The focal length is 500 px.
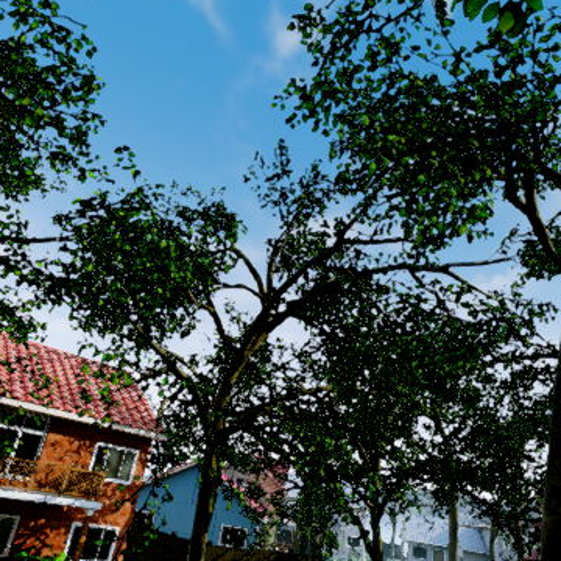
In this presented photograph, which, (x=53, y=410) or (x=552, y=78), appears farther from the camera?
(x=53, y=410)

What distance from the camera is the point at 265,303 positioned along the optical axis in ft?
52.0

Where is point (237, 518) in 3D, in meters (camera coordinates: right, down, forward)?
(-3.11, 17.50, 37.27)

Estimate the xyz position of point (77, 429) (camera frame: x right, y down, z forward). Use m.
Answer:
(-8.27, 6.05, 20.60)

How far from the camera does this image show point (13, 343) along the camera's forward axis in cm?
2350

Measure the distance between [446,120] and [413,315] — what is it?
5067 millimetres

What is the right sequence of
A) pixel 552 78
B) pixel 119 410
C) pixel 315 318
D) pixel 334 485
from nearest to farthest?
1. pixel 552 78
2. pixel 334 485
3. pixel 315 318
4. pixel 119 410

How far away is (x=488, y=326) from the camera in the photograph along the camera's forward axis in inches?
418

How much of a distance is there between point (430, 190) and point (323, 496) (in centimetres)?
839

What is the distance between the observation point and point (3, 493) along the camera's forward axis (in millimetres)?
15878

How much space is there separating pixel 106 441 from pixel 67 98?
1750cm

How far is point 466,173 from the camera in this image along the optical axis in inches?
299

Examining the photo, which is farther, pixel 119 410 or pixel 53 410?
pixel 119 410

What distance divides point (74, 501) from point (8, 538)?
3.52 meters

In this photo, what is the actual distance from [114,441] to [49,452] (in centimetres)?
265

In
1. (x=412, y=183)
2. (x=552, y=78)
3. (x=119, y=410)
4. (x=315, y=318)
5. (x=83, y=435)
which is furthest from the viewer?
(x=119, y=410)

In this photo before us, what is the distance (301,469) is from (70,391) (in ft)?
44.2

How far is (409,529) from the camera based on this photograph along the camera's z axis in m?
71.1

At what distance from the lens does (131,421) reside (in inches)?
864

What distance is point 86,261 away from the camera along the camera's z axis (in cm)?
820

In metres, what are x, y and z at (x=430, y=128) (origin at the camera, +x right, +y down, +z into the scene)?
(2.48, -2.51, 8.11)

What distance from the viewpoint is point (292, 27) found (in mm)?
8147

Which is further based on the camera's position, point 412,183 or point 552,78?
point 412,183
